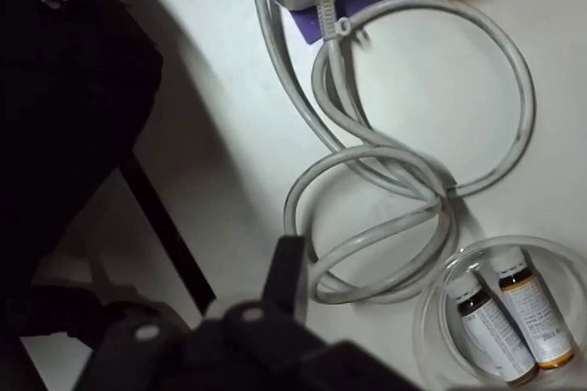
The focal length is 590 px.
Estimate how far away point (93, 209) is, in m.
0.47
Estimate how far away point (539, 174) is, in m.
0.40
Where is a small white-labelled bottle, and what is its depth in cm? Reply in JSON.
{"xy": [490, 329], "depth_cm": 38.2}
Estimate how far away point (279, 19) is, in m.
0.43
